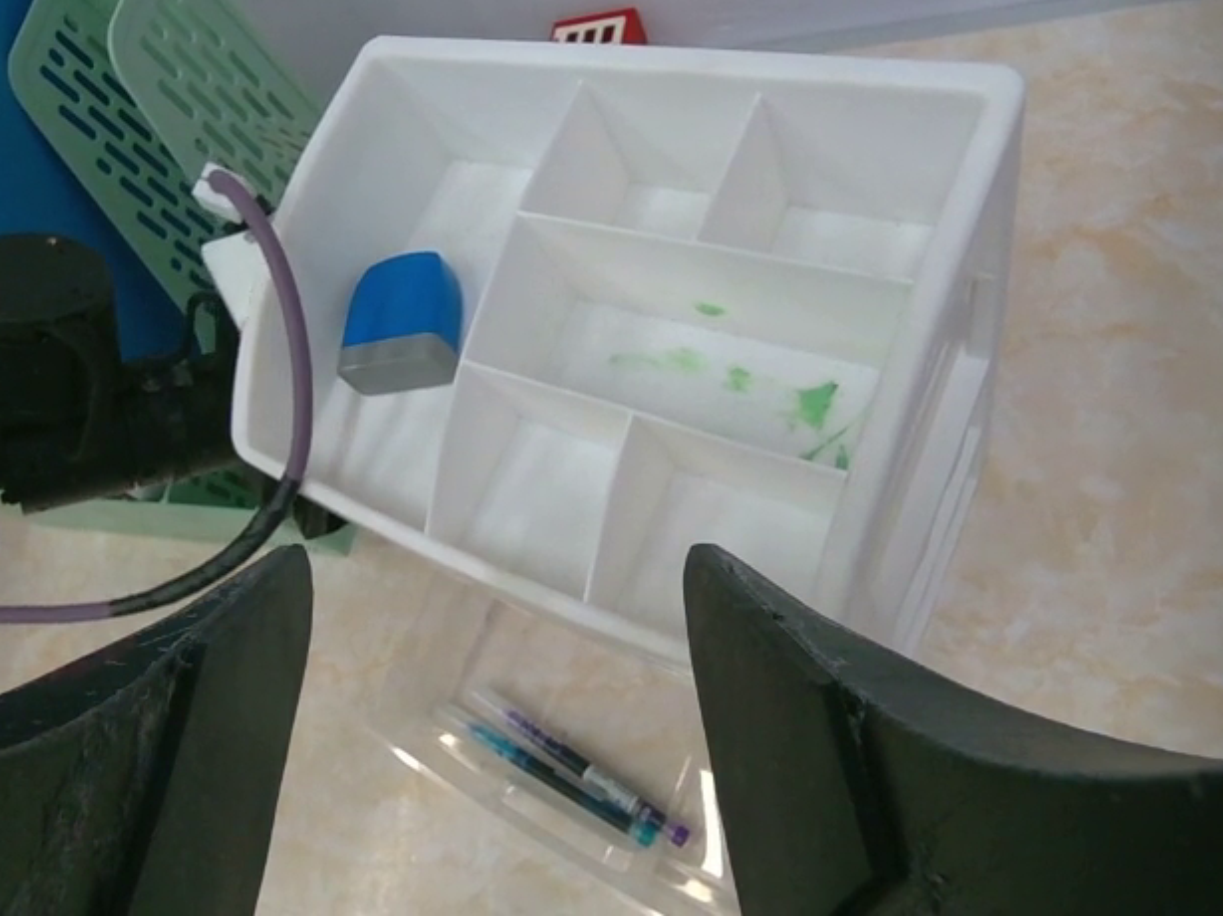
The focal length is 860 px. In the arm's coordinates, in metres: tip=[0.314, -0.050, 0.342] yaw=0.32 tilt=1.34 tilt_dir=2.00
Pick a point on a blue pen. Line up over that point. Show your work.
Blue pen: pixel (634, 825)
Going straight down, the gripper lands at: (776, 756)
Error right in the picture ≈ -0.071 m
Error up in the picture ≈ -0.030 m
Picture right, in the arm's axes = (cos(yaw), sin(yaw)) = (cos(0.32), sin(0.32)) = (0.949, 0.315)
Picture up, in the arm's axes = (-sin(yaw), cos(yaw)) = (-0.315, 0.949)
Move = error right * picture right + error up * picture up = -0.071 * (0.949, 0.315) + (-0.030) * (-0.315, 0.949) = (-0.058, -0.051) m
Goal = tip + move = (0.314, -0.050) + (-0.058, -0.051) = (0.256, -0.101) m
Length of the move = sqrt((-0.058)^2 + (-0.051)^2) = 0.077 m
Lined up already (within 0.02 m)? 0.077 >= 0.02, so no
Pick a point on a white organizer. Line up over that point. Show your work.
White organizer: pixel (716, 218)
Going straight down, the gripper lands at: (776, 756)
Error right in the picture ≈ 0.034 m, ignoring height (the point only appears left of the landing spot because of the viewpoint)
Error up in the picture ≈ 0.126 m
Picture right, in the arm's axes = (cos(yaw), sin(yaw)) = (cos(0.32), sin(0.32)) = (0.949, 0.315)
Picture up, in the arm's axes = (-sin(yaw), cos(yaw)) = (-0.315, 0.949)
Move = error right * picture right + error up * picture up = 0.034 * (0.949, 0.315) + 0.126 * (-0.315, 0.949) = (-0.007, 0.130) m
Goal = tip + move = (0.314, -0.050) + (-0.007, 0.130) = (0.307, 0.080) m
Length of the move = sqrt((-0.007)^2 + 0.130^2) = 0.130 m
Lined up already (within 0.02 m)? 0.130 >= 0.02, so no
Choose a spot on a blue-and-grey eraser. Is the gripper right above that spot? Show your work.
Blue-and-grey eraser: pixel (399, 353)
Going straight down, the gripper lands at: (776, 756)
Error right in the picture ≈ -0.090 m
Error up in the picture ≈ 0.125 m
Picture right, in the arm's axes = (cos(yaw), sin(yaw)) = (cos(0.32), sin(0.32)) = (0.949, 0.315)
Picture up, in the arm's axes = (-sin(yaw), cos(yaw)) = (-0.315, 0.949)
Move = error right * picture right + error up * picture up = -0.090 * (0.949, 0.315) + 0.125 * (-0.315, 0.949) = (-0.125, 0.090) m
Goal = tip + move = (0.314, -0.050) + (-0.125, 0.090) = (0.189, 0.040) m
Length of the move = sqrt((-0.125)^2 + 0.090^2) = 0.154 m
Lined up (within 0.02 m)? 0.154 >= 0.02, so no
